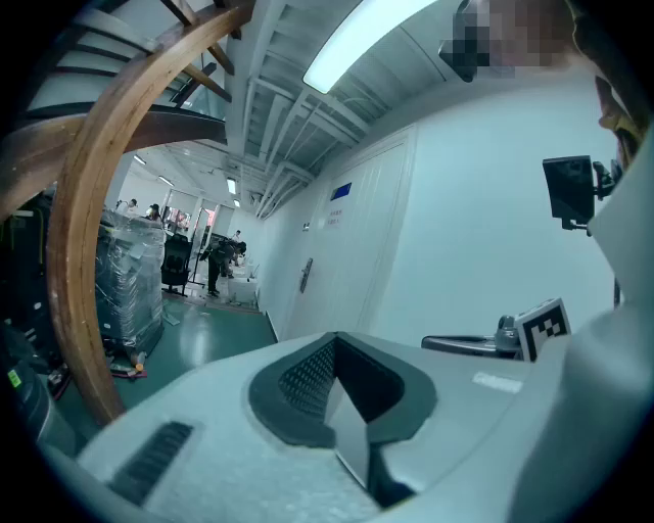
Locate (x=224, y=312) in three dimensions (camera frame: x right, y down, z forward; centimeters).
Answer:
(-166.3, 83.3, 206.6)

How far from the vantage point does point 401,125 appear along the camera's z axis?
2.705 feet

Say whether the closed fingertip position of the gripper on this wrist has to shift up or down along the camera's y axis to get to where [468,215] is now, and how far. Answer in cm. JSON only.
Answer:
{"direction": "up", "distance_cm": 21.7}

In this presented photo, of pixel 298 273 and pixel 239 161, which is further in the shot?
pixel 239 161

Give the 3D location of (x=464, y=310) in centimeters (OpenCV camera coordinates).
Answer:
(43.7, 16.7, 39.6)

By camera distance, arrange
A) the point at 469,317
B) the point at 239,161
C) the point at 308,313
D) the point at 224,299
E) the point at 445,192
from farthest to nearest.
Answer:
the point at 224,299 → the point at 239,161 → the point at 308,313 → the point at 445,192 → the point at 469,317

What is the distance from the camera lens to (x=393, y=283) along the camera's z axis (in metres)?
0.653

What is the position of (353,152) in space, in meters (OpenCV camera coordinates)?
(0.213, -1.010, 1.284)

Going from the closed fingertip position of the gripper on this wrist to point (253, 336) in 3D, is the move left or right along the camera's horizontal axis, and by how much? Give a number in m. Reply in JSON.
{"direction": "left", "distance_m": 0.993}

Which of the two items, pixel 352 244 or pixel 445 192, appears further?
pixel 352 244

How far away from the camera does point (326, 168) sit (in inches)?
67.32

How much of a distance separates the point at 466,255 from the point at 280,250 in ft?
7.566

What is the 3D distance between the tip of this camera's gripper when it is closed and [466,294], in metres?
0.533

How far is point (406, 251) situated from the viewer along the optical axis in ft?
2.106

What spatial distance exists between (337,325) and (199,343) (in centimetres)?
150.6

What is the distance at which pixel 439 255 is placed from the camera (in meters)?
0.514

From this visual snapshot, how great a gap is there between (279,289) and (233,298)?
164.4 centimetres

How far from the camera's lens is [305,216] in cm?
184.6

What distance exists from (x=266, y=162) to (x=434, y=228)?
232.3 cm

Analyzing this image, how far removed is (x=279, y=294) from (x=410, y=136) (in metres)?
2.047

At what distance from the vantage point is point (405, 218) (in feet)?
2.256

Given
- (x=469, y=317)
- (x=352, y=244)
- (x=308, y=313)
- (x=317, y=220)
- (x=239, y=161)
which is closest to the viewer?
(x=469, y=317)

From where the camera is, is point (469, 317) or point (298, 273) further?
point (298, 273)

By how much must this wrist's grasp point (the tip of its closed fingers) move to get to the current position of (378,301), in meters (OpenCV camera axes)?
(0.218, 0.149, 0.584)

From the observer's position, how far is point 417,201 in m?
0.647

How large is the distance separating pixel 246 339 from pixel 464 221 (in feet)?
7.224

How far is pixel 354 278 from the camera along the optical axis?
34.48 inches
